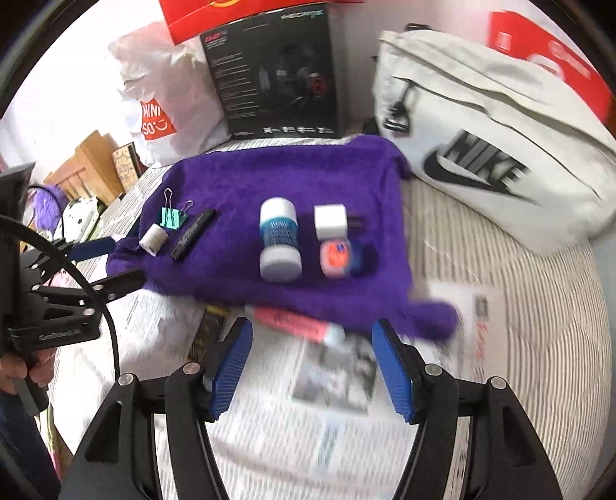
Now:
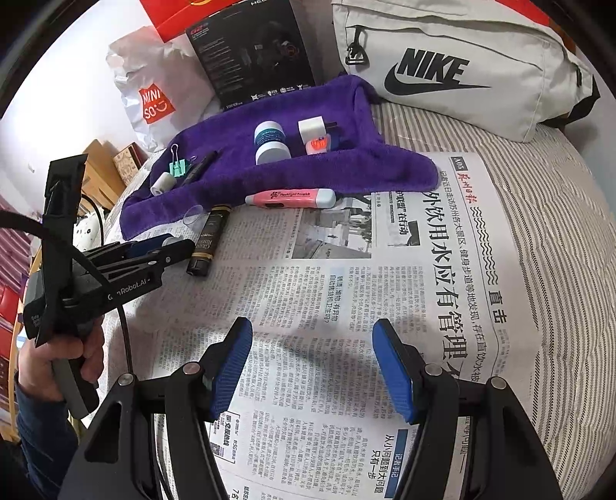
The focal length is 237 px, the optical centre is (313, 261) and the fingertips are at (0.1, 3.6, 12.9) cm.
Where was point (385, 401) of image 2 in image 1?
out of view
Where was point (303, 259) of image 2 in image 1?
[303, 402]
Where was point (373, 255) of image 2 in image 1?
[370, 412]
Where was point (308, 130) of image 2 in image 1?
[326, 228]
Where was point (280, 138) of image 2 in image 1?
[292, 237]
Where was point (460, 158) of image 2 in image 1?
[484, 299]
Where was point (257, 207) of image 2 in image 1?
[258, 323]
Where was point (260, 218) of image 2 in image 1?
[260, 338]
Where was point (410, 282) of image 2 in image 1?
[397, 444]
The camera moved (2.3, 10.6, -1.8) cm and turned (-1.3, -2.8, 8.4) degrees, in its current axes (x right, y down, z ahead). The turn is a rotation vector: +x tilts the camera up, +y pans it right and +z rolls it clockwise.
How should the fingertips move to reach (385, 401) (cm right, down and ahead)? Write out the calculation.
Match in image 1: out of view, so can't triangulate
Depth by eye ≈ 11.2 cm
Right of the camera ≈ 4.0 cm
Down from the camera ≈ 7.9 cm
Offset = (right, down, depth) − fingertips = (4.0, 7.9, 11.2) − (0.1, 3.6, 12.9) = (3.9, 4.3, -1.7) cm
Between the fingers? no
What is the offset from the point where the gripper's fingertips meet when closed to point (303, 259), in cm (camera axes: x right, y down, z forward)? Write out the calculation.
Match in image 1: (303, 402)
Lens distortion: too large to triangulate
Depth by eye ≈ 17.8 cm
Right of the camera = (x − centre x) × depth ÷ focal length = (303 − 313) × 17.8 ÷ 237 = -0.8 cm
Down from the camera = (y − centre y) × depth ÷ focal length = (259 − 261) × 17.8 ÷ 237 = -0.2 cm
Offset = (right, down, depth) − fingertips = (-0.8, -0.2, 17.8) − (0.1, 3.6, 12.9) = (-0.9, -3.8, 4.9) cm
Between the fingers? no
